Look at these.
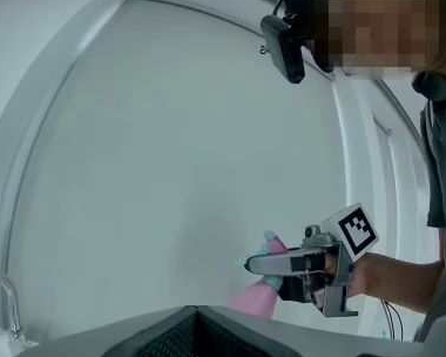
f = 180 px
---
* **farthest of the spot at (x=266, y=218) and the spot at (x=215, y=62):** the spot at (x=215, y=62)
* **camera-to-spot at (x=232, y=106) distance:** 31.5 inches
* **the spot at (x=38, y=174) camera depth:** 16.2 inches
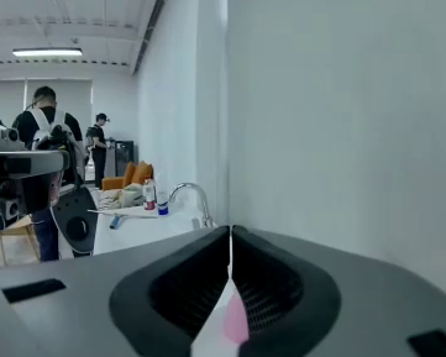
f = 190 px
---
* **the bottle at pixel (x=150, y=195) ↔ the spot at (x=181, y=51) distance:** 35.1 inches
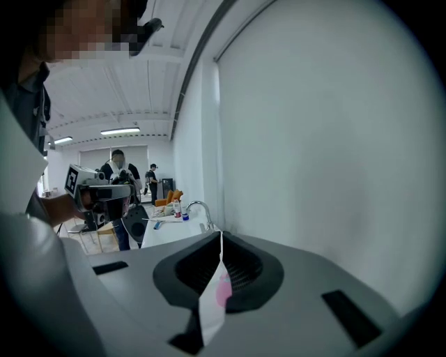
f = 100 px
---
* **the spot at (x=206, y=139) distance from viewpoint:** 33.4 inches
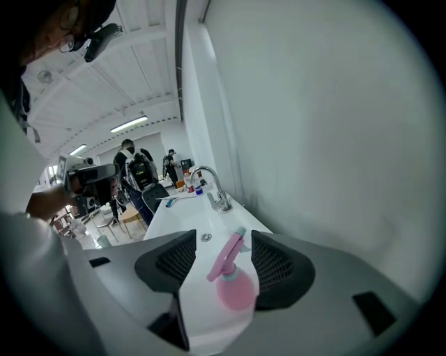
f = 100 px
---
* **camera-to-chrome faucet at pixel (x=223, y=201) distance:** 21.0 inches
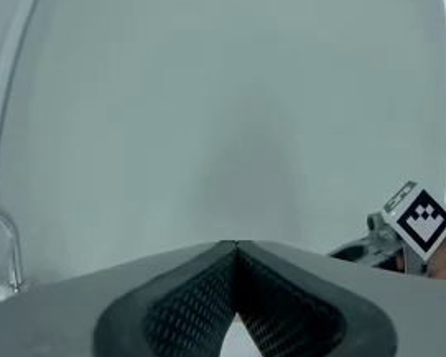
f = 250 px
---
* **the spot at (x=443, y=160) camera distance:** 31.6 inches
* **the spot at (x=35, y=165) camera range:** 20.9 inches
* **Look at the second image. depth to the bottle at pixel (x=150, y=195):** 39.3 inches
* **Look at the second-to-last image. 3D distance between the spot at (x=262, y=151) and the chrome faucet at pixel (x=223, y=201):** 12.9 inches
